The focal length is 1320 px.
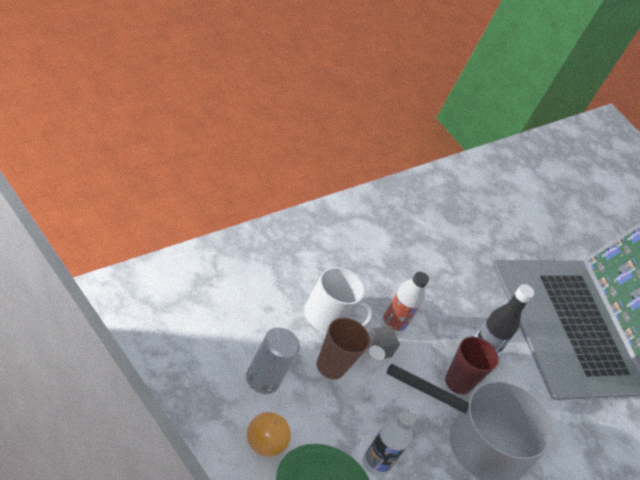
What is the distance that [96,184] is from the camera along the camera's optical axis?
3602 millimetres

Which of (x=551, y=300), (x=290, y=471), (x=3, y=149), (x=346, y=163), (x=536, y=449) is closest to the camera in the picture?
(x=290, y=471)

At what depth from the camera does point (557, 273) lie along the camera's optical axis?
2865 mm

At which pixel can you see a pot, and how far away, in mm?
(497, 423), 2531 mm

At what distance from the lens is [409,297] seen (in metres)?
2.521

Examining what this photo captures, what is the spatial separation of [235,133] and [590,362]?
1567mm

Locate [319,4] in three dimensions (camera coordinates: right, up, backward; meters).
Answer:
(-0.002, 0.805, -4.507)

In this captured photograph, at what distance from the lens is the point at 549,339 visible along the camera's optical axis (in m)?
2.721

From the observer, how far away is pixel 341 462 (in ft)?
7.658

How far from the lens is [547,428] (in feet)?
8.064

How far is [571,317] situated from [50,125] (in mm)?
1645

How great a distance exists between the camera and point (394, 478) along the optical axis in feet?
7.762

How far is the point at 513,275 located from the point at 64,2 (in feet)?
6.261

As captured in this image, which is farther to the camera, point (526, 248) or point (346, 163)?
point (346, 163)

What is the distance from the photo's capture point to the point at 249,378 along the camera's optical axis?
7.810ft

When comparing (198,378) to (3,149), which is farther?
(3,149)

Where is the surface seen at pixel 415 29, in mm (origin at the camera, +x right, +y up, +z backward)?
(334, 735, -4604)

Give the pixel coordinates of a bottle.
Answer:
(405, 303)

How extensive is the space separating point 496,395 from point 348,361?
307 mm
